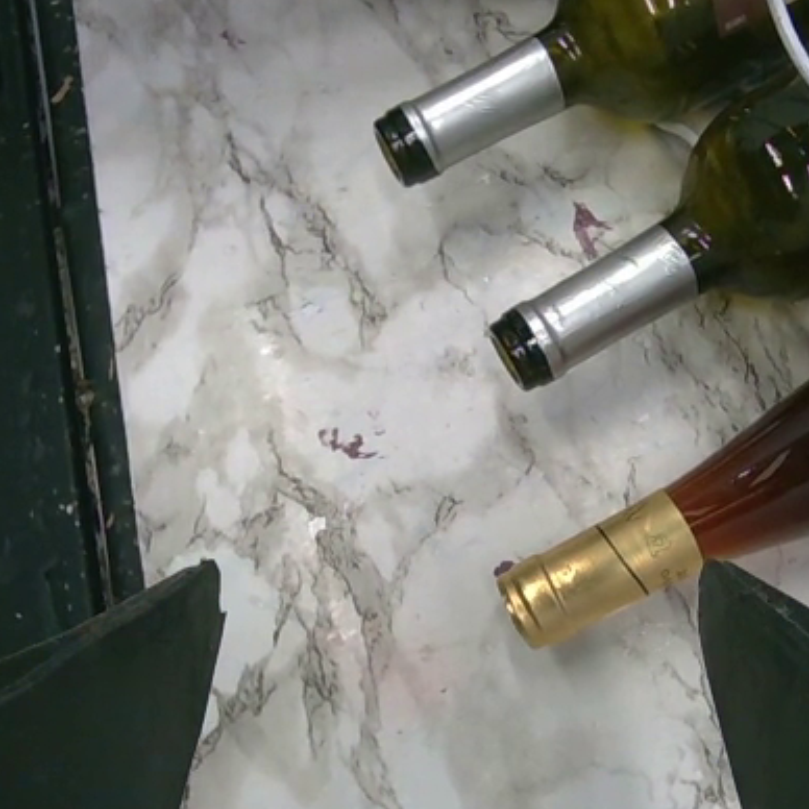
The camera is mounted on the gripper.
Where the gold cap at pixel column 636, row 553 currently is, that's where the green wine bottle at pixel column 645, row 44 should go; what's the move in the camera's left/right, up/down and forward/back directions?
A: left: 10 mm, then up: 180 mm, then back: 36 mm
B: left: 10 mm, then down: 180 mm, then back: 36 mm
B
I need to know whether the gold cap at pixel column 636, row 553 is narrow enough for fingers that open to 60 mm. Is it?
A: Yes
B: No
A
